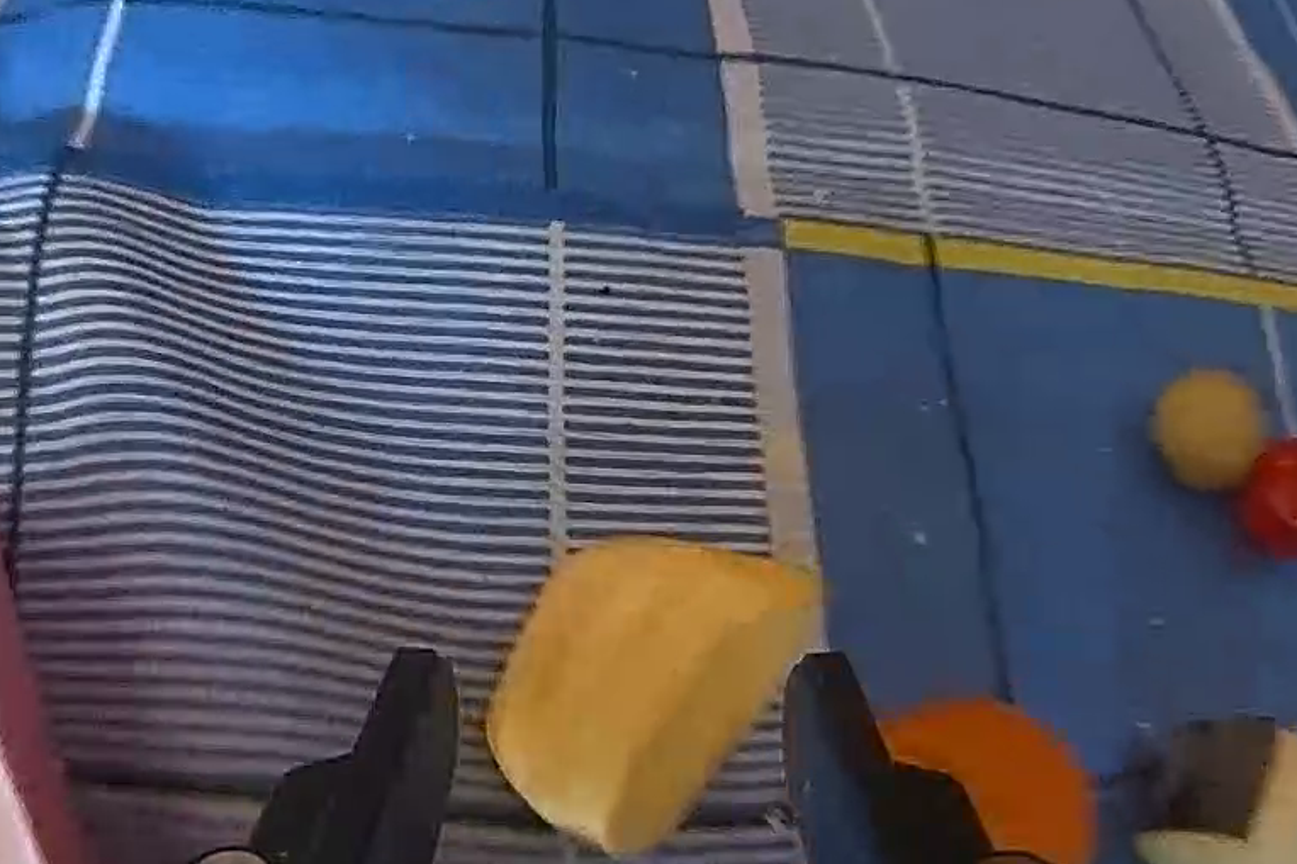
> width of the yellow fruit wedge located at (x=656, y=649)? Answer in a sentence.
The yellow fruit wedge located at (x=656, y=649) is roughly 3.5 cm across.
